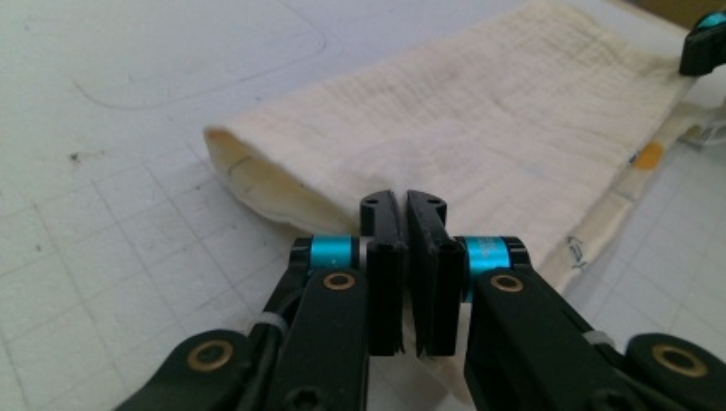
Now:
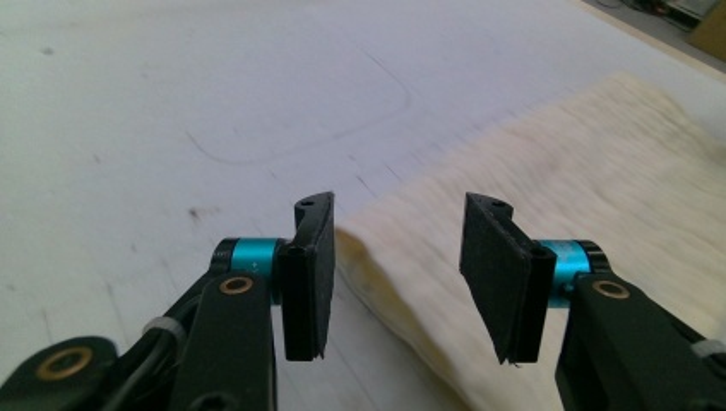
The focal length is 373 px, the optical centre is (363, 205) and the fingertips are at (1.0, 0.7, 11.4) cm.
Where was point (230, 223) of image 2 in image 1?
[116, 165]
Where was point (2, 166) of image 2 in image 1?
out of view
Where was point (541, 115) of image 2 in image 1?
[450, 35]
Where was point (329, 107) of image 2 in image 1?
[238, 53]
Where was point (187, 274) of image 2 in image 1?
[62, 218]
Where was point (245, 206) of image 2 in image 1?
[135, 148]
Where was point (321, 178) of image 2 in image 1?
[223, 119]
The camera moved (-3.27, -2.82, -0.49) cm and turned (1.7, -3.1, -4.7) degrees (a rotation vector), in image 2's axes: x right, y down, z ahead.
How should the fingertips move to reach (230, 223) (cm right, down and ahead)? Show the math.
In image 1: (116, 165)
Lens distortion: small
With the camera's turn undone = (116, 165) rotated by (-1.7, 3.1, 4.7) degrees = (148, 159)
Shift in x = 148 − 230 = -82 px
Pixels from centre = 148 − 363 = -215 px
Depth = (focal length × move right − pixels from centre × move ahead) ÷ shift = (373 × (-3.27) − (-215) × (-0.49)) ÷ (-82) = (-1219.71 − 105.35) ÷ (-82) = -1325.06 ÷ (-82) = 16.2 cm
Right of the camera = (x − centre x) × depth ÷ focal length = (230 − 363) × 16.2 ÷ 373 = -5.8 cm
Down from the camera = (y − centre y) × depth ÷ focal length = (223 − 205) × 16.2 ÷ 373 = 0.8 cm
From the fingertips = (right, down, depth) − fingertips = (-5.8, 0.8, 16.2) − (1.0, 0.7, 11.4) = (-6.8, 0.1, 4.8) cm
Between the fingers? no
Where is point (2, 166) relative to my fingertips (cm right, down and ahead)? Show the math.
In image 1: out of view, so can't triangulate
Depth by eye ≈ 16.4 cm
Right of the camera = (x − centre x) × depth ÷ focal length = (2 − 363) × 16.4 ÷ 373 = -15.9 cm
Down from the camera = (y − centre y) × depth ÷ focal length = (166 − 205) × 16.4 ÷ 373 = -1.7 cm
From the fingertips = (right, down, depth) − fingertips = (-15.9, -1.7, 16.4) − (1.0, 0.7, 11.4) = (-16.9, -2.4, 5.0) cm
Between the fingers? no
